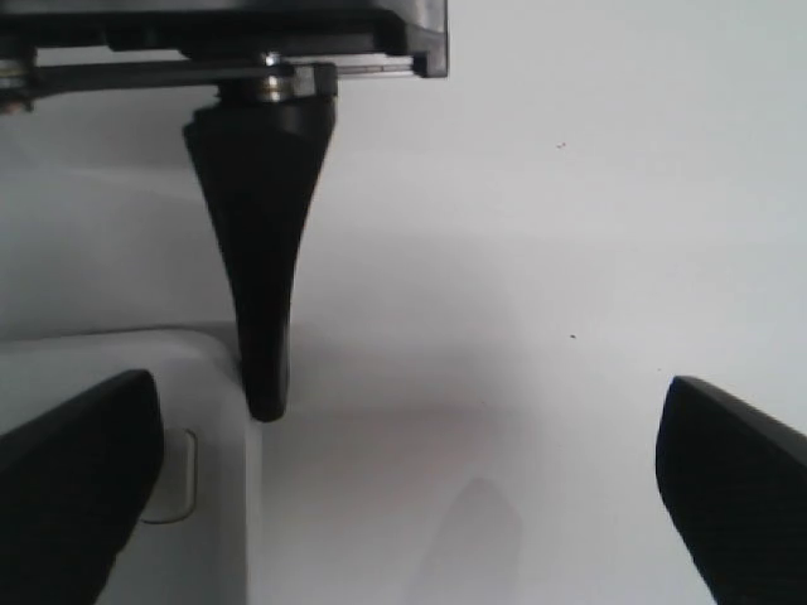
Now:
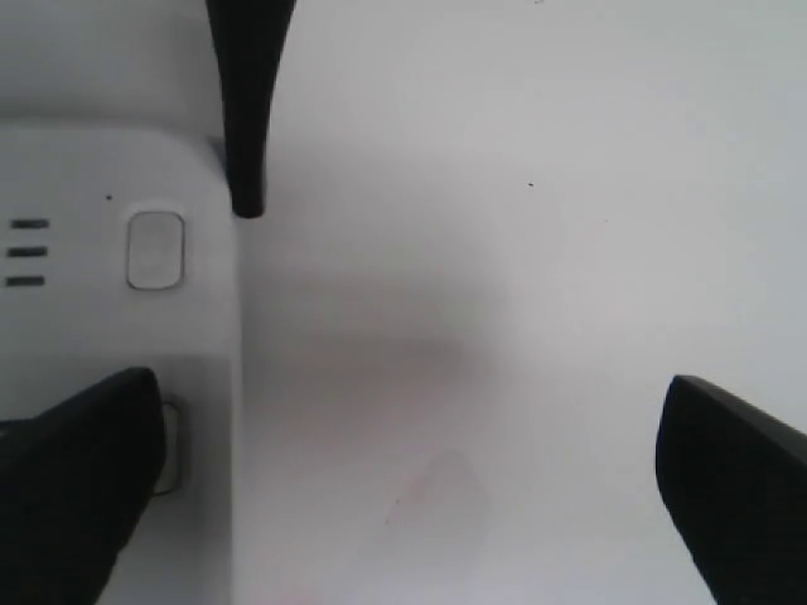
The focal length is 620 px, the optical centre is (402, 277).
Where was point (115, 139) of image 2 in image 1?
[134, 354]
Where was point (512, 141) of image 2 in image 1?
[530, 299]
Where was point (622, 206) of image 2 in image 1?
[652, 356]
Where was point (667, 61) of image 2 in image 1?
[678, 202]
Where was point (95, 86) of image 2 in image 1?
[119, 288]
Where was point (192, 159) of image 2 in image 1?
[209, 367]
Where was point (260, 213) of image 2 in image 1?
[278, 414]
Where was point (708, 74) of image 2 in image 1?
[722, 211]
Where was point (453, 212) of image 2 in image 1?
[476, 379]
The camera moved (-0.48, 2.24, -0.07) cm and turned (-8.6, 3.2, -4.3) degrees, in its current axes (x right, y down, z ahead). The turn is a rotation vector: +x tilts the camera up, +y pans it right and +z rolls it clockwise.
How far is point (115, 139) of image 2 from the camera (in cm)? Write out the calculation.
Same point in image 1: (134, 354)
Lens distortion: small
Corrected for the turn = (134, 354) rotated by (8.6, -3.2, 4.3) degrees = (92, 239)
Disparity in y = 239 - 139 = 100 px
Pixels from centre = 239 - 277 = -38 px
Depth = (focal length × move down - pixels from centre × move ahead) / disparity = (620 × 2.24 - (-38) × (-0.07)) / 100 = (1388.8 - 2.66) / 100 = 1386.14 / 100 = 13.9 cm
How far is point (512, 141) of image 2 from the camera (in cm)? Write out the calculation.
Same point in image 1: (530, 299)
Lens distortion: small
Corrected for the turn = (530, 299) rotated by (8.6, -3.2, 4.3) degrees = (496, 214)
Disparity in y = 214 - 141 = 73 px
Pixels from centre = 214 - 277 = -63 px
Depth = (focal length × move down - pixels from centre × move ahead) / disparity = (620 × 2.24 - (-63) × (-0.07)) / 73 = (1388.8 - 4.41) / 73 = 1384.39 / 73 = 19.0 cm
